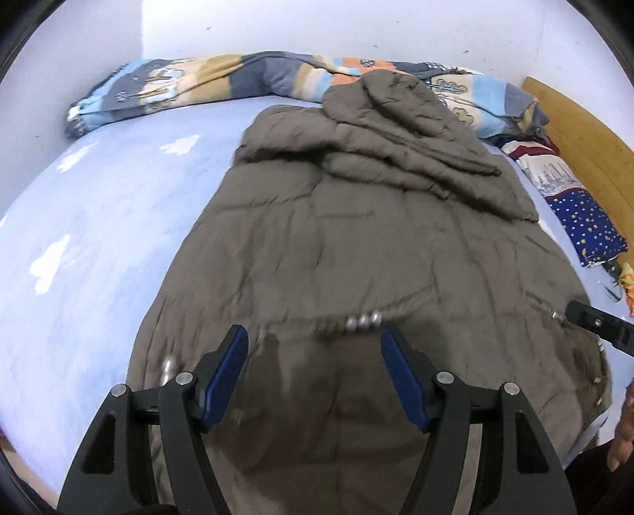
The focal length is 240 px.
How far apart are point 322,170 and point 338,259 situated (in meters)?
0.114

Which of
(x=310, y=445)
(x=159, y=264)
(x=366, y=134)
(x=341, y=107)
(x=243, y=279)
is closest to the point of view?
(x=310, y=445)

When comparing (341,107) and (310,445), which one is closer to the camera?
(310,445)

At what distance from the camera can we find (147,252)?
19.9 cm

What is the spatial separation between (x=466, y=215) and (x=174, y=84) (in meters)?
0.736

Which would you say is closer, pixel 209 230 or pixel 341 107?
pixel 209 230

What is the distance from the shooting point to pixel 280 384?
134 millimetres

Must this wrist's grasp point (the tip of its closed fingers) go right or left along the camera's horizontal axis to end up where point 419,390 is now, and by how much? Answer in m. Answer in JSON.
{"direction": "right", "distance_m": 0.034}

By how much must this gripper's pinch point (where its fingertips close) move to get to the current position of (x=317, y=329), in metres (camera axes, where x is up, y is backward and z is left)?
(-0.007, -0.026, -0.001)

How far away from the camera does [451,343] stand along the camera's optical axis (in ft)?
0.491

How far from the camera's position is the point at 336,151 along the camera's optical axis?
9.37 inches

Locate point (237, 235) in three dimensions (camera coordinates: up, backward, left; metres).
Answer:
(0.023, -0.180, 0.060)

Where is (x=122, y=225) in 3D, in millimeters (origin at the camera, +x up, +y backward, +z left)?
(47, -218, 226)

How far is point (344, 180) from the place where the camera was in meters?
0.240

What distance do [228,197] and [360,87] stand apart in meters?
0.296

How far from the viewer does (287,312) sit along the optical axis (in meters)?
0.160

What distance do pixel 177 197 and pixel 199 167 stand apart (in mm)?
71

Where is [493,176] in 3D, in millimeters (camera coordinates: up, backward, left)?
(129, -266, -257)

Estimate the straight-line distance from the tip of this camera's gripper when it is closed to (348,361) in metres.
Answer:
0.038

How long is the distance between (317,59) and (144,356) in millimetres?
785

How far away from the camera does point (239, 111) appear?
0.458m

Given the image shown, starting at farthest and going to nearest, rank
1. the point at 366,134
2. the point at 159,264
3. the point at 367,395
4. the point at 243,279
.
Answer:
the point at 366,134 → the point at 159,264 → the point at 243,279 → the point at 367,395

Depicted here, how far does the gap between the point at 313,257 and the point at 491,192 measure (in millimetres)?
252

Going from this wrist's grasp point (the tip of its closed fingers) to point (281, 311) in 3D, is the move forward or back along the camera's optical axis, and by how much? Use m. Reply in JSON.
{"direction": "forward", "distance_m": 0.029}

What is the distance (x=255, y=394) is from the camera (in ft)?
0.420

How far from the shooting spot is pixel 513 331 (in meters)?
0.156

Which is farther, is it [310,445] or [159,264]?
[159,264]
